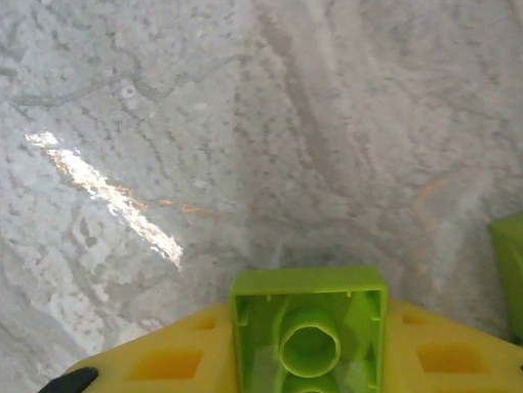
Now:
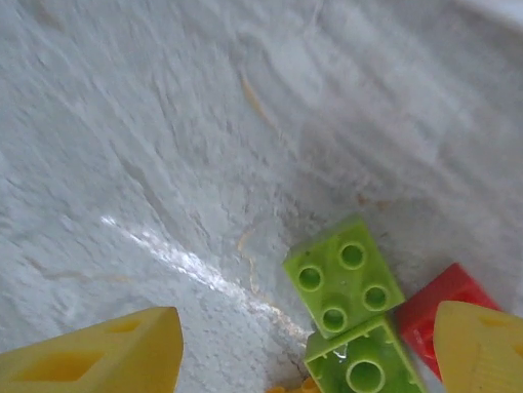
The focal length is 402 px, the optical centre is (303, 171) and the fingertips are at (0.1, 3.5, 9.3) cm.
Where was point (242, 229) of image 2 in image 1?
[429, 176]
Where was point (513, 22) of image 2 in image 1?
out of view
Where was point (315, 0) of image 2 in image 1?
out of view
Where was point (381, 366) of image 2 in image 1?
out of view
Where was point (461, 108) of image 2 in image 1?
out of view
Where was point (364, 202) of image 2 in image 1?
out of view
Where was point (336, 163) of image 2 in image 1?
out of view
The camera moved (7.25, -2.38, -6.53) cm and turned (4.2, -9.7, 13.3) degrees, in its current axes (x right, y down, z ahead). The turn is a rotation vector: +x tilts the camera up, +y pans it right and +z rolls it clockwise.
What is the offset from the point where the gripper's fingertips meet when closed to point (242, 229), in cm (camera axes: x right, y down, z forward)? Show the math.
Match in image 1: (429, 176)
Lens distortion: small
Corrected for the turn = (429, 176) rotated by (-4.2, 9.7, -13.3) degrees = (509, 167)
Disparity in x = 509 - 242 = 267 px
Pixels from centre = 509 - 303 = 206 px
Depth = (focal length · move right - pixels from centre · move ahead) / disparity = (402 · 7.25 - 206 · (-6.53)) / 267 = (2914.5 - (-1345.18)) / 267 = 4259.68 / 267 = 16.0 cm
Right of the camera = (x - centre x) · depth / focal length = (242 - 303) · 16.0 / 402 = -2.4 cm
Down from the camera = (y - centre y) · depth / focal length = (229 - 171) · 16.0 / 402 = 2.3 cm
Offset = (right, down, depth) - fingertips = (-2.4, 2.3, 16.0) - (0.1, 3.5, 9.3) = (-2.5, -1.2, 6.7) cm
Between the fingers? no
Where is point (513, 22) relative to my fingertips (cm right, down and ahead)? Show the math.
Match in image 1: out of view, so can't triangulate
Depth by eye ≈ 11.8 cm
Right of the camera = (x - centre x) · depth / focal length = (513 - 303) · 11.8 / 402 = 6.2 cm
Down from the camera = (y - centre y) · depth / focal length = (22 - 171) · 11.8 / 402 = -4.4 cm
Offset = (right, down, depth) - fingertips = (6.2, -4.4, 11.8) - (0.1, 3.5, 9.3) = (6.1, -7.9, 2.5) cm
Between the fingers? no
